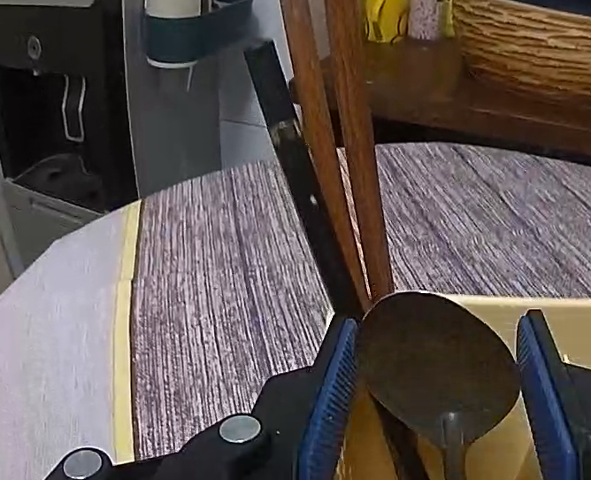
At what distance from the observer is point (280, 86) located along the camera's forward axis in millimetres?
121

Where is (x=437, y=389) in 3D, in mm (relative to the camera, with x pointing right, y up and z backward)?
(32, -35, -120)

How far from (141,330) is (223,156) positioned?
2.269ft

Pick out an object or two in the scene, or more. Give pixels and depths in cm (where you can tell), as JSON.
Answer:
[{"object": "metal spoon", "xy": [439, 372], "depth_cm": 12.2}, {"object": "water dispenser", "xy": [73, 70]}, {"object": "woven basin", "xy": [566, 35], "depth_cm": 61.1}, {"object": "purple striped cloth", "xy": [524, 214], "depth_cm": 46.1}]

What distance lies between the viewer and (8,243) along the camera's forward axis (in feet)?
3.091

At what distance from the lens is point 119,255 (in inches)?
16.46

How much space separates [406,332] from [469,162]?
1.488ft

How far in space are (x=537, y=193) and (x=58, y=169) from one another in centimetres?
77.3

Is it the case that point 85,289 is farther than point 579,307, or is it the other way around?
point 85,289

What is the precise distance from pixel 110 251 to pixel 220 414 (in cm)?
18.3

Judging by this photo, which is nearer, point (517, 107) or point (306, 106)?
point (306, 106)

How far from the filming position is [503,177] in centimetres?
51.9

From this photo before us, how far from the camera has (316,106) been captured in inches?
4.83

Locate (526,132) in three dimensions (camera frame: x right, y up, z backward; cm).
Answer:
(30.7, 14.3, -66.8)

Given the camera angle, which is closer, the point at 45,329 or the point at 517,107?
the point at 45,329

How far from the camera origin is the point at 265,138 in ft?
3.104

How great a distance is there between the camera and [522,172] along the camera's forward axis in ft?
1.726

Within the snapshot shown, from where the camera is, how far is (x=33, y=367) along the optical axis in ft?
1.058
